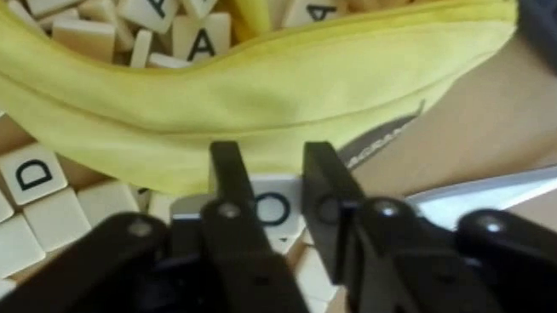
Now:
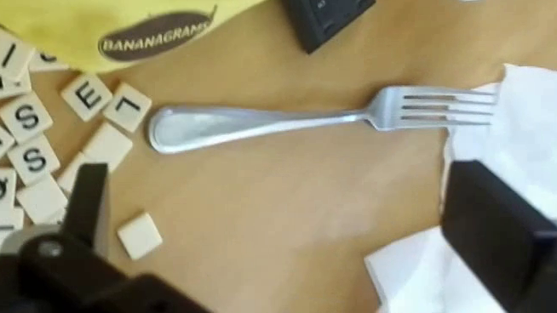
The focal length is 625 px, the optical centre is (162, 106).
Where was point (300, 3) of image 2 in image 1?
[545, 31]
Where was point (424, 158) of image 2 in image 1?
out of view
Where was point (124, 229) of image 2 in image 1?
out of view
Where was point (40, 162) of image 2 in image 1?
hidden
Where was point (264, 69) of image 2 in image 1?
[507, 117]
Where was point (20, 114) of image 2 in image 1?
hidden
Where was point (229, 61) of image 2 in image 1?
[455, 124]
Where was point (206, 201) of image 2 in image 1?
hidden
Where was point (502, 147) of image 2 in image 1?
out of view
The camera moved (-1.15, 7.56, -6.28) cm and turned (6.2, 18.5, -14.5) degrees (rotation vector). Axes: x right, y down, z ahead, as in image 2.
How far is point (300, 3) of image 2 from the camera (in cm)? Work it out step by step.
Same point in image 1: (545, 31)
Lens distortion: small
Corrected for the turn = (545, 31) rotated by (-6.2, -18.5, 14.5) degrees = (305, 166)
Shift in y = 166 - 3 = 163 px
Pixels from centre = 166 - 106 = 60 px
Depth = (focal length × move down - pixels from centre × move ahead) / shift = (625 × 7.56 - 60 × (-6.28)) / 163 = (4725 - (-376.8)) / 163 = 5101.8 / 163 = 31.3 cm
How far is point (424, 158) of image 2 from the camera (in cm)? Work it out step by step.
Same point in image 1: out of view, so can't triangulate
Depth by eye ≈ 40.0 cm
